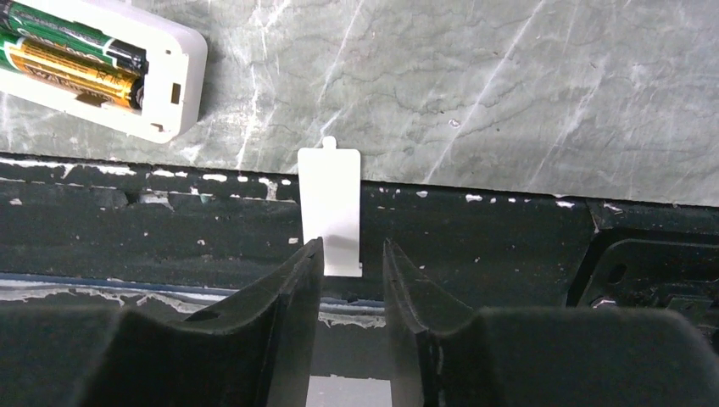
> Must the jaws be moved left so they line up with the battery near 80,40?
Yes.
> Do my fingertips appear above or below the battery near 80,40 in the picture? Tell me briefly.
In the picture, the fingertips are below the battery near 80,40.
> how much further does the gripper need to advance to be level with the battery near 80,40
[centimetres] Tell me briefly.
Estimated 2.2 centimeters.
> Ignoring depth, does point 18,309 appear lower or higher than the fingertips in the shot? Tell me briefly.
In the shot, point 18,309 appears lower than the fingertips.
